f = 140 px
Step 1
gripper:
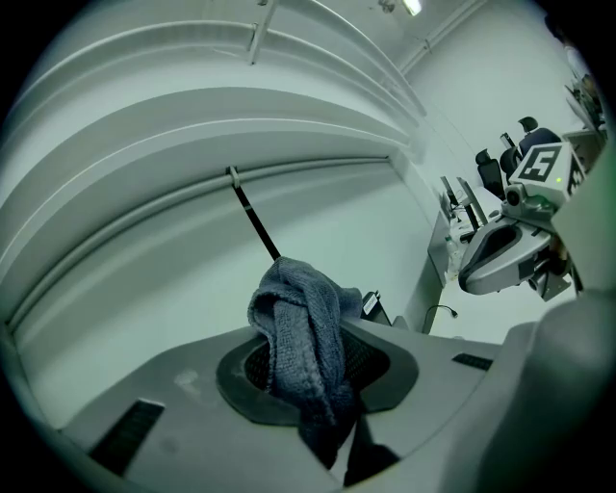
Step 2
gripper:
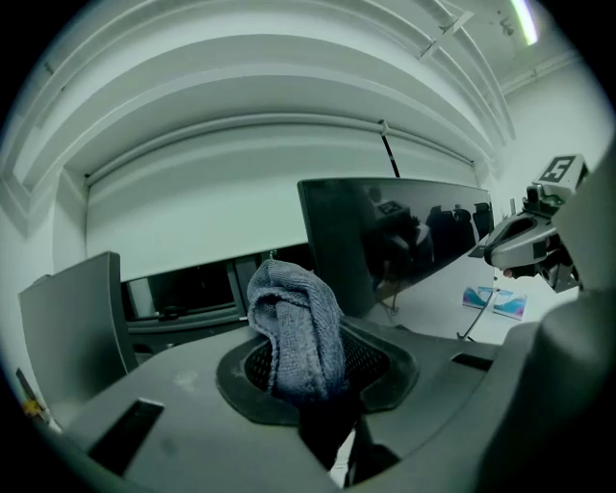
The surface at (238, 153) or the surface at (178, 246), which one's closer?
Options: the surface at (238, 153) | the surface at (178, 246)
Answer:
the surface at (178, 246)
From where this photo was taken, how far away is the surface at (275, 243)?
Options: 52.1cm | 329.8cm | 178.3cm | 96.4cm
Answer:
52.1cm
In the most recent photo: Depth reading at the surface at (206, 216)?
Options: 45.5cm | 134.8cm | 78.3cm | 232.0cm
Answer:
45.5cm
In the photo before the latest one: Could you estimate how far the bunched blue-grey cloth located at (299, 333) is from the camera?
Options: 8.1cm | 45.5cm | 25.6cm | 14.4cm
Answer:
8.1cm
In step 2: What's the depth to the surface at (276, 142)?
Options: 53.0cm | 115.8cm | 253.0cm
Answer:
53.0cm
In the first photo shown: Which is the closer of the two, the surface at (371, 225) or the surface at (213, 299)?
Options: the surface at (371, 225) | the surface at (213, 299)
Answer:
the surface at (213, 299)
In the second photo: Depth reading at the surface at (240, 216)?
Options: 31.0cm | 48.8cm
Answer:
48.8cm
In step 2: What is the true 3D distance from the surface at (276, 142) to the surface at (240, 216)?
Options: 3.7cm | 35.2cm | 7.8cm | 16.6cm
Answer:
35.2cm
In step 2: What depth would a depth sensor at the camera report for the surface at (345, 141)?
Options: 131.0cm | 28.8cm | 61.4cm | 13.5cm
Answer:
61.4cm
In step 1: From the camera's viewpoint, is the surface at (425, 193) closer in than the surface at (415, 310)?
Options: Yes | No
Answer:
No
